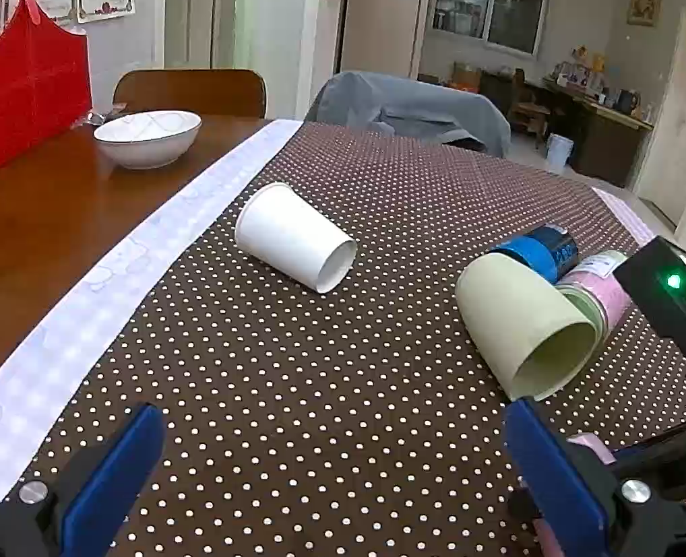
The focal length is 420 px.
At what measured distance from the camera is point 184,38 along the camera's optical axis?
6.422 feet

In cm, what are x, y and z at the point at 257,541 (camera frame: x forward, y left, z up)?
(17.8, 4.3, -13.4)

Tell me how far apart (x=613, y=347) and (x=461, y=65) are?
4911 millimetres

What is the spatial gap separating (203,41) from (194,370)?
234.7 cm

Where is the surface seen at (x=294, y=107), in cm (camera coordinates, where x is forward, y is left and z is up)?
(233.6, 28.8, 102.8)

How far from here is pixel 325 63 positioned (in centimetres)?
285.2

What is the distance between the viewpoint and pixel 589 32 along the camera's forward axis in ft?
12.12

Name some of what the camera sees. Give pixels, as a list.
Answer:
- pink cup [556,550]

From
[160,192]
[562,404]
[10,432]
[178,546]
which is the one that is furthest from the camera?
[160,192]

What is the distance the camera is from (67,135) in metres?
0.67

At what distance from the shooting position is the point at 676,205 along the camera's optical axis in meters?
2.92

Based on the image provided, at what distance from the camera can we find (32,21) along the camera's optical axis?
49.2 cm

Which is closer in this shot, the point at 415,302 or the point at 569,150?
the point at 415,302

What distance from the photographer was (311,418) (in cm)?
24.8

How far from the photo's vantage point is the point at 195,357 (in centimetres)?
27.7

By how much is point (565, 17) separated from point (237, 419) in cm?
544.7

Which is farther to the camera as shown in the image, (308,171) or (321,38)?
(321,38)

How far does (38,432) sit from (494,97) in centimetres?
486.9
